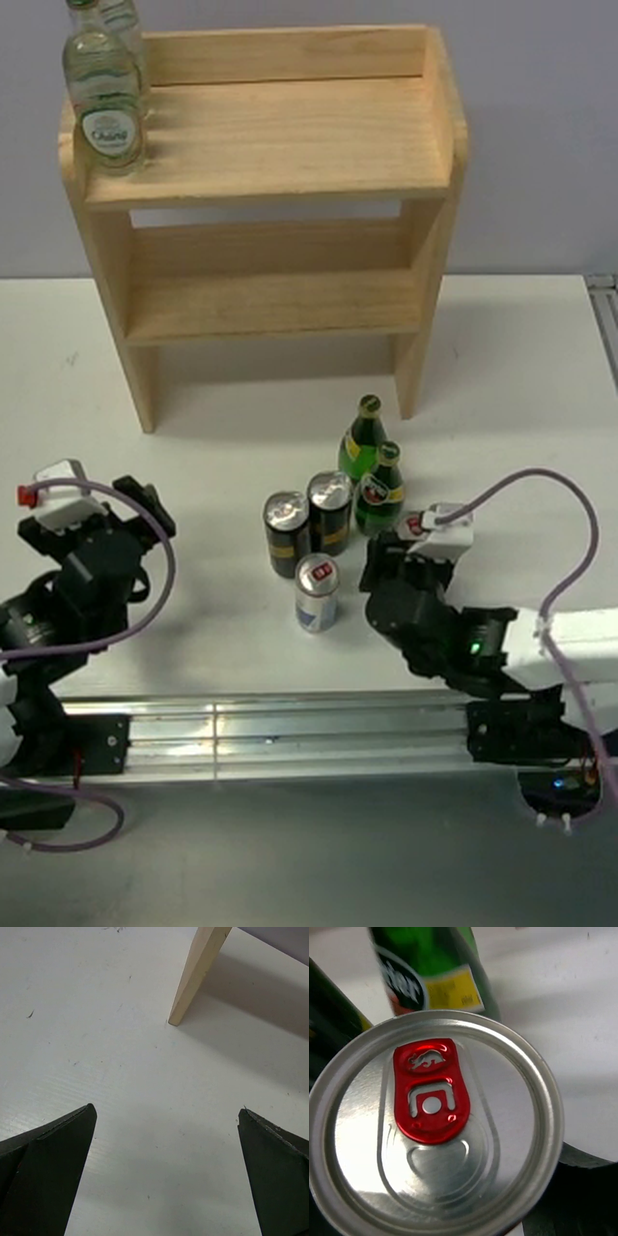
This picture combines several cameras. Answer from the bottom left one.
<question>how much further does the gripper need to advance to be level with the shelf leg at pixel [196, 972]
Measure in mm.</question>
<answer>183 mm.</answer>
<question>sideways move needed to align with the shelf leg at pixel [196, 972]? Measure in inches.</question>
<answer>Right by 1.0 in.</answer>
